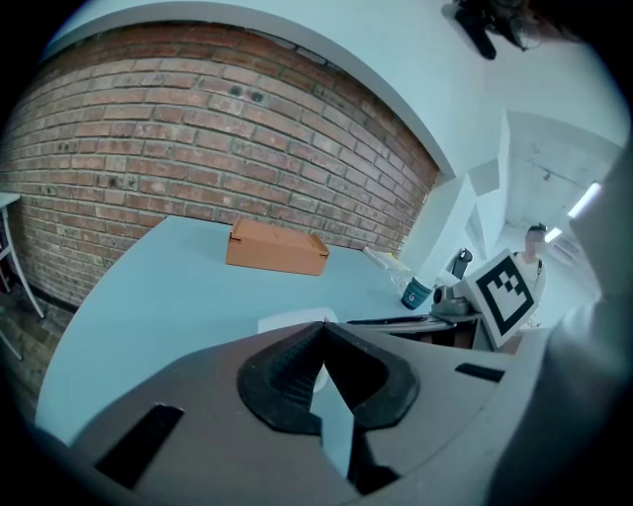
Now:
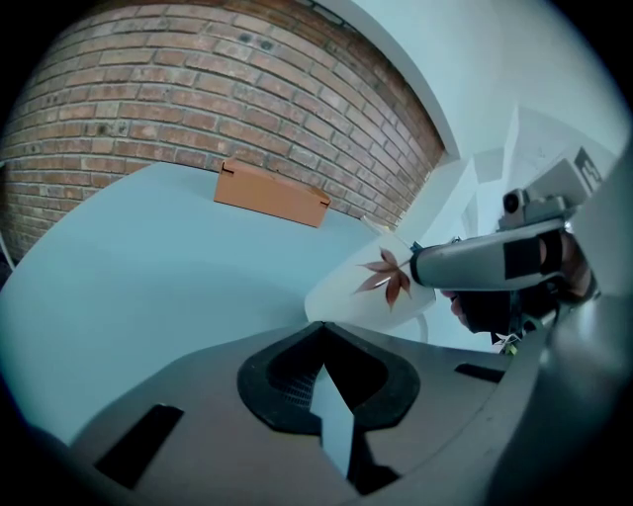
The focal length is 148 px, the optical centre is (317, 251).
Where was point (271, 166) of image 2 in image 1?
[274, 214]
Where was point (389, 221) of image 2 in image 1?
[391, 248]
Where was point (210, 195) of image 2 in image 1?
[221, 257]
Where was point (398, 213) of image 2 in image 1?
[399, 239]
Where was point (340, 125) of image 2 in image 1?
[335, 168]
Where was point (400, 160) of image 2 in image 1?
[395, 190]
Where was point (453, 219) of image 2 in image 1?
[457, 233]
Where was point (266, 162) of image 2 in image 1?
[269, 211]
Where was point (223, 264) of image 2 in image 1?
[241, 333]
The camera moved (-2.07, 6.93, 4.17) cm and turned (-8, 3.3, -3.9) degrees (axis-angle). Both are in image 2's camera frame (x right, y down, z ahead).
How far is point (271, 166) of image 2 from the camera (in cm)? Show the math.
In image 1: (274, 214)
Lens distortion: too large to triangulate
Depth by eye ≈ 45.1 cm
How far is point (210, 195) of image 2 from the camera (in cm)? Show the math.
In image 1: (221, 257)
Lens distortion: too large to triangulate
Depth by eye ≈ 26.0 cm
